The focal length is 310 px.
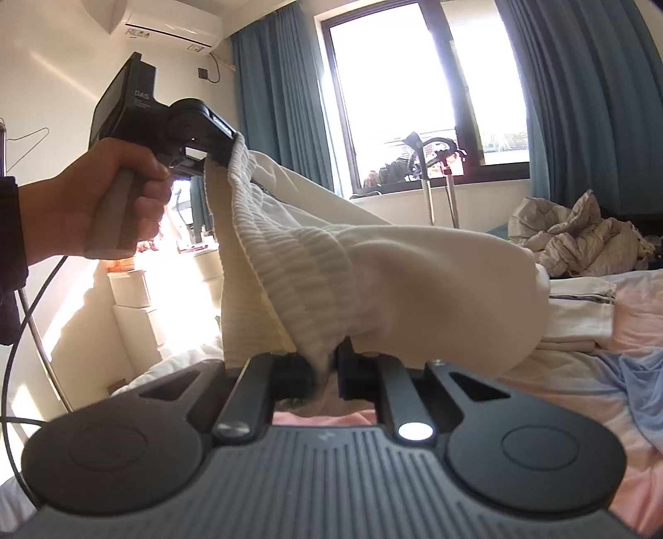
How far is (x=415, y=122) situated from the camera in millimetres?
1789

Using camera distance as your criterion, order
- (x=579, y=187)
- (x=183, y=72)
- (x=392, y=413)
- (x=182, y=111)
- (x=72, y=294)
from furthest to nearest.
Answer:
1. (x=183, y=72)
2. (x=579, y=187)
3. (x=72, y=294)
4. (x=182, y=111)
5. (x=392, y=413)

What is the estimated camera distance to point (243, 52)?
1869mm

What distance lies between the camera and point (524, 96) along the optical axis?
123.0 centimetres

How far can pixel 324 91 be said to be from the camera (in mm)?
1794

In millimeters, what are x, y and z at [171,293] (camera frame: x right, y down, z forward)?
(-626, 106, 1157)

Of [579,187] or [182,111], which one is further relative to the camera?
[579,187]

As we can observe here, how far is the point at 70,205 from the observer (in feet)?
0.514

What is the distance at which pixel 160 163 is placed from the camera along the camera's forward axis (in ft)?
0.679

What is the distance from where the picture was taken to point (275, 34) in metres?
1.758

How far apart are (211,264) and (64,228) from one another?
1266 mm

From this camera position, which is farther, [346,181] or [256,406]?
[346,181]

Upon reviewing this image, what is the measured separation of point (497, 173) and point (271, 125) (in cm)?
150.5

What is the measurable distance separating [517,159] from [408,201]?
748mm

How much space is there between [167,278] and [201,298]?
0.190 metres

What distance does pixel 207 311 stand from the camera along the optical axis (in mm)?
1306

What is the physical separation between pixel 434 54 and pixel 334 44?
0.756 m

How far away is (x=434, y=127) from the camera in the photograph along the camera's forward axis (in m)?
1.733

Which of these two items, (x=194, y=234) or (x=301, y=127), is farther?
(x=301, y=127)

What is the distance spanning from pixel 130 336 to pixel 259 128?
1561 mm

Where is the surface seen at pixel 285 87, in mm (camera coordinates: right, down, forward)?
(-263, -1207, 1823)

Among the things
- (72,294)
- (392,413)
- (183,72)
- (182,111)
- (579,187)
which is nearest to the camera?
(392,413)

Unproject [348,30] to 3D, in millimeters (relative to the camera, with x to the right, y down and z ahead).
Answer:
(174, -1727, 1775)
